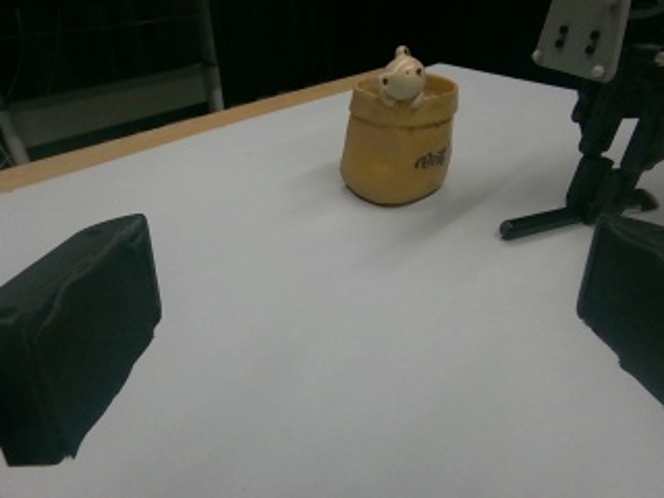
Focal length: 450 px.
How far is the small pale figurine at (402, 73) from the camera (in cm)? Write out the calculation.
True span ≈ 3.5 cm
Edge pixels: (402, 46), (402, 100)
Span in pixels = 100 - 46 = 54 px
Depth = focal length × true span / span in pixels = 450 × 3.5 / 54 = 29.2 cm
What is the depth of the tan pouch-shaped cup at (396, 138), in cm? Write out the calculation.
True span ≈ 7.8 cm
Edge pixels: (346, 133), (451, 145)
Span in pixels = √((451 - 346)² + (145 - 133)²) = 106 px
Depth = focal length × true span / span in pixels = 450 × 7.8 / 106 = 33.1 cm
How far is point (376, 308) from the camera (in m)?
0.24
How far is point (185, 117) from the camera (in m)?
1.88
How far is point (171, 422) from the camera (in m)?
0.19
